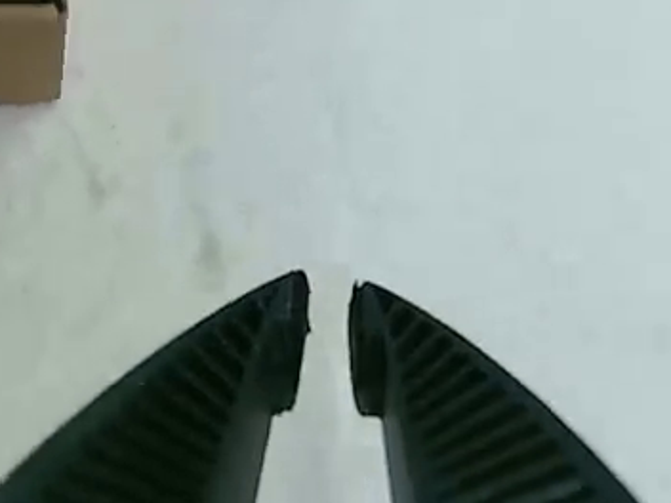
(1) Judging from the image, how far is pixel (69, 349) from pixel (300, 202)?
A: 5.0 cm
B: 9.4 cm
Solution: B
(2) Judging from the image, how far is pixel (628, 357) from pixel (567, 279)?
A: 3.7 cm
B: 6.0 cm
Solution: A
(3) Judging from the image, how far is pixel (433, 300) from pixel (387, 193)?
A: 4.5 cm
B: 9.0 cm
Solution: A
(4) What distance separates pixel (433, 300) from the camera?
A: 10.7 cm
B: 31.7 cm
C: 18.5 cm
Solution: B
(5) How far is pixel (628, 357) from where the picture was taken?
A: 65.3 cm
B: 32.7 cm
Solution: B
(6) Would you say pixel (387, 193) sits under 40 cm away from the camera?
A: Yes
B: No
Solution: A
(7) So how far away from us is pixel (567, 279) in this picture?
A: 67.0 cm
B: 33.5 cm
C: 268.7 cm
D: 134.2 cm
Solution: B
